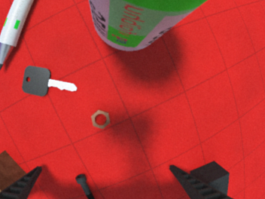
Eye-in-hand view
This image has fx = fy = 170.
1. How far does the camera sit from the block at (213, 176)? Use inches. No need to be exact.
~5 inches.
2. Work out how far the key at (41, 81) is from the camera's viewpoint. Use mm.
~117 millimetres.
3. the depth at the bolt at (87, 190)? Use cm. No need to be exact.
~13 centimetres.
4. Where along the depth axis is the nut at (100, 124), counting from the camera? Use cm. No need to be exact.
~13 centimetres.
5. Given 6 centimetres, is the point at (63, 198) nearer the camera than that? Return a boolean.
False
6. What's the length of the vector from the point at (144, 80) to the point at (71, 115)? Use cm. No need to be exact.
~6 centimetres.
